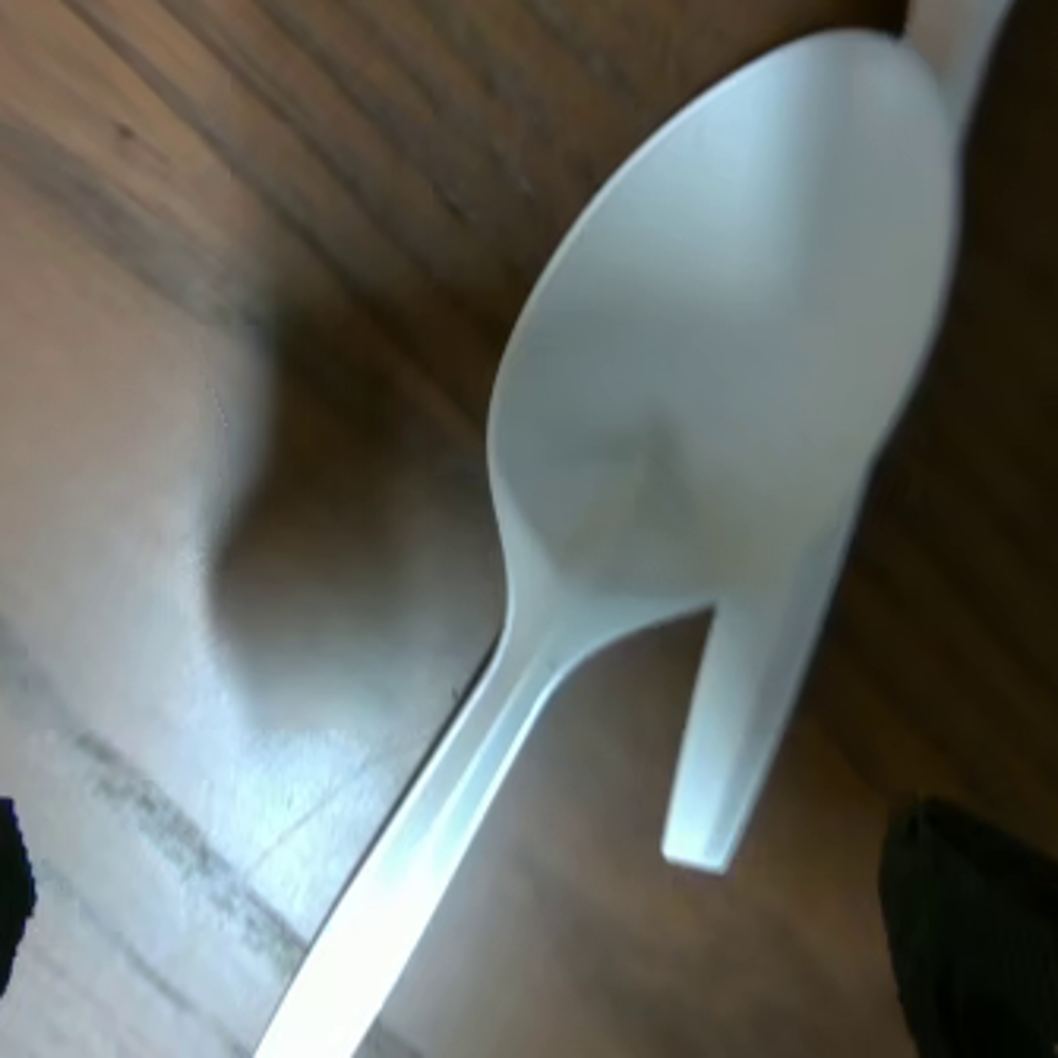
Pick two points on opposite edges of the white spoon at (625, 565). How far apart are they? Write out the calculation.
Real span ≈ 4.0 cm
Edges: (496, 517), (815, 637)
Span in the image = √((815 - 496)² + (637 - 517)²) = 341 px
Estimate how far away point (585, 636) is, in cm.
11.8
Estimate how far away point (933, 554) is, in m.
0.114
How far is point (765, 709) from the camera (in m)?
0.121
